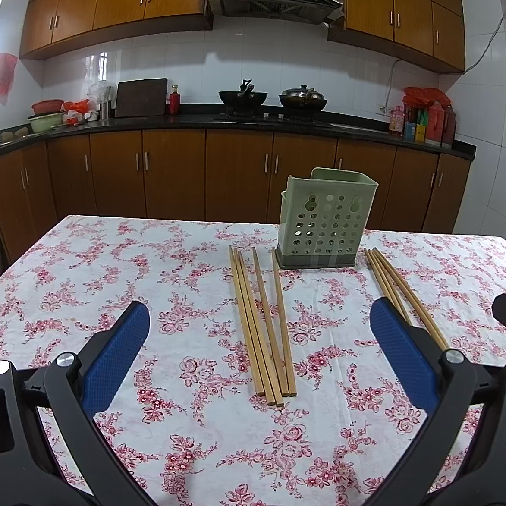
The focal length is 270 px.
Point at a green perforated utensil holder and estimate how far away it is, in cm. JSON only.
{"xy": [324, 211], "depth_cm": 36.4}
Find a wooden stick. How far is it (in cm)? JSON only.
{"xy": [259, 279], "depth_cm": 36.7}
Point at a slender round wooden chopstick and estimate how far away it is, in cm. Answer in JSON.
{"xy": [233, 261], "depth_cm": 40.3}
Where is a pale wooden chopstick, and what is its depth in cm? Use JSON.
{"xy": [427, 319], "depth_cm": 29.2}
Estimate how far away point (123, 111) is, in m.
1.707
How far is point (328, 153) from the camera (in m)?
1.483
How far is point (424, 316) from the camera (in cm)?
29.8
